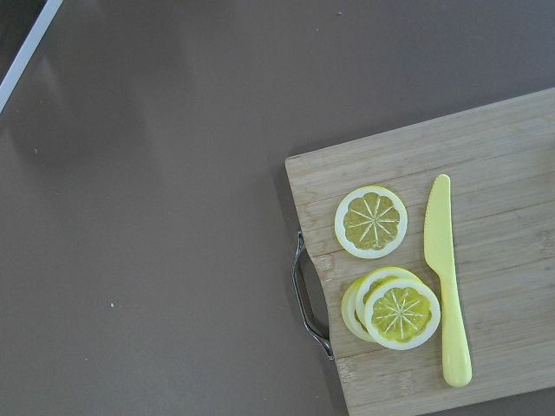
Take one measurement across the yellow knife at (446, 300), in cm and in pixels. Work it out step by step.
Physical size ≈ 16.5 cm
Endpoints: (433, 185), (456, 386)
Size in pixels = √((456 − 433)² + (386 − 185)²) = 202 px
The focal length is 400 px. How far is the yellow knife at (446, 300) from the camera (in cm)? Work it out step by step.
Distance = focal length × physical size ÷ size in pixels = 400 × 16.5 ÷ 202 = 32.7 cm
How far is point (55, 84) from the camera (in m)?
0.35
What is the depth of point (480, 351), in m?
0.33
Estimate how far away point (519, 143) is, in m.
0.32
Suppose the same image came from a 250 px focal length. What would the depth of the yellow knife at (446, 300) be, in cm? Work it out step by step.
Distance = focal length × physical size ÷ size in pixels = 250 × 16.5 ÷ 202 = 20.4 cm
